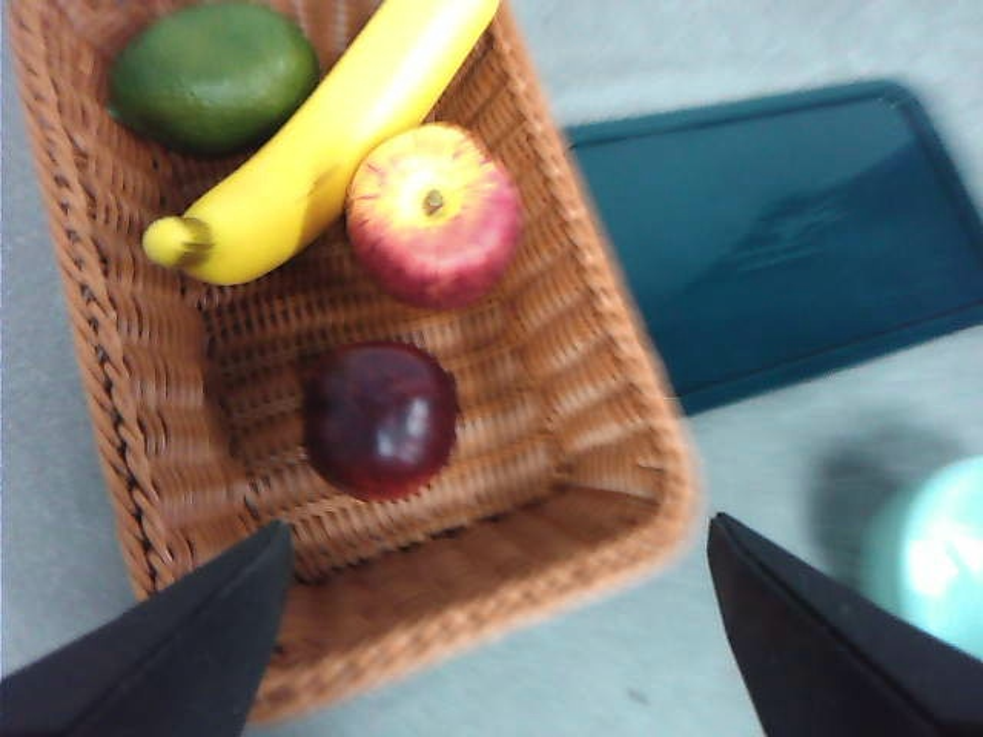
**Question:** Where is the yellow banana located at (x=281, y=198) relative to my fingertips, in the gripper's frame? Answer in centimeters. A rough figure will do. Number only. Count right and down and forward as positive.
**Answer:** (-9, -4, 17)

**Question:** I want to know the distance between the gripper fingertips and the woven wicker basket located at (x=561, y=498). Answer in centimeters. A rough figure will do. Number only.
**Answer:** 18

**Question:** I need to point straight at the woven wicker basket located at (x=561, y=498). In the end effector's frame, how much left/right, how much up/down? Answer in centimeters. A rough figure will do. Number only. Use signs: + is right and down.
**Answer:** (2, 9)

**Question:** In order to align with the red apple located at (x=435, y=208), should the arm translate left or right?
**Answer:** left

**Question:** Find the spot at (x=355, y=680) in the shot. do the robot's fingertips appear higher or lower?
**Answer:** Higher.

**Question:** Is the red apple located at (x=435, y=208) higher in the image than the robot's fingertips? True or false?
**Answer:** True.

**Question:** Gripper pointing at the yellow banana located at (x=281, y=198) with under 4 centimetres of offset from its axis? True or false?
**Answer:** False.

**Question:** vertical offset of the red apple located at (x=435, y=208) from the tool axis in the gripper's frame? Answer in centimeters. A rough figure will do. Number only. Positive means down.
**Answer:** -4

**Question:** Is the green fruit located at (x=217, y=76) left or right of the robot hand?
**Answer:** left

